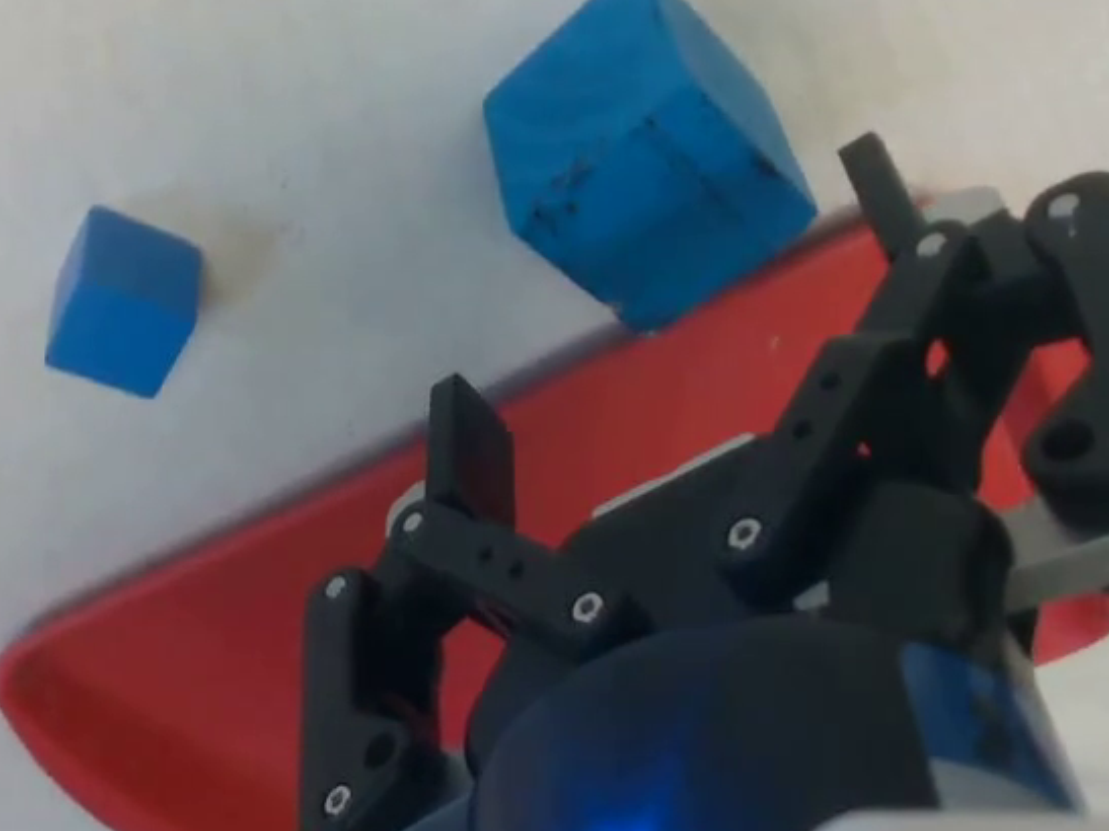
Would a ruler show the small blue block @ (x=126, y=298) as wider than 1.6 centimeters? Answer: yes
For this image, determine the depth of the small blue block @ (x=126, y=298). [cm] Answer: Looking through the camera, the small blue block @ (x=126, y=298) is about 28.7 centimeters away.
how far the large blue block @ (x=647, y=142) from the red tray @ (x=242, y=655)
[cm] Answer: Taking depth into account, the large blue block @ (x=647, y=142) and the red tray @ (x=242, y=655) are 27.0 centimeters apart.
